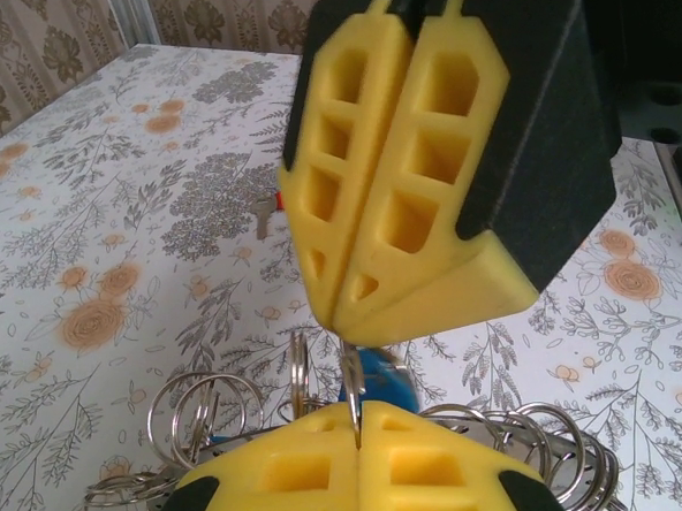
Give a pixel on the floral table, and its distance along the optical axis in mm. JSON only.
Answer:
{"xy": [80, 249], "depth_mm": 381}

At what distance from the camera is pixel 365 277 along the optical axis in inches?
3.38

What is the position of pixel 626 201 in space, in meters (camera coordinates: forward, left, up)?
(0.394, -0.255, 0.048)

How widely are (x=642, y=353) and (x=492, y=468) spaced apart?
288mm

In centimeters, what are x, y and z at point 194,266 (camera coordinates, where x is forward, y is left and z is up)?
(36.1, 11.8, -0.9)

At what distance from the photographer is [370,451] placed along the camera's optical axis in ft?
0.228

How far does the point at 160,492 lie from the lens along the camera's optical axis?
0.233 m

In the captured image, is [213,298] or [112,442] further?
[213,298]

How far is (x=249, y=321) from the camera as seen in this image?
1.054 ft

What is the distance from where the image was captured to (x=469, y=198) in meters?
0.070

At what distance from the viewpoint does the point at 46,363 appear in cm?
30.5

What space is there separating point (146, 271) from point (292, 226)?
300 mm

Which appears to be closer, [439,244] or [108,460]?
[439,244]

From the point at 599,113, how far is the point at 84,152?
0.529m

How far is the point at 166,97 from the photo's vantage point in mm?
570

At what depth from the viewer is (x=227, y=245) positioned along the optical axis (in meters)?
0.377

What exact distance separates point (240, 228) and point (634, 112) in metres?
0.330

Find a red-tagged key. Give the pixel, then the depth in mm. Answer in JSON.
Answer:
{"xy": [265, 218], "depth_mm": 399}

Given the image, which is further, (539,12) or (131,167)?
(131,167)
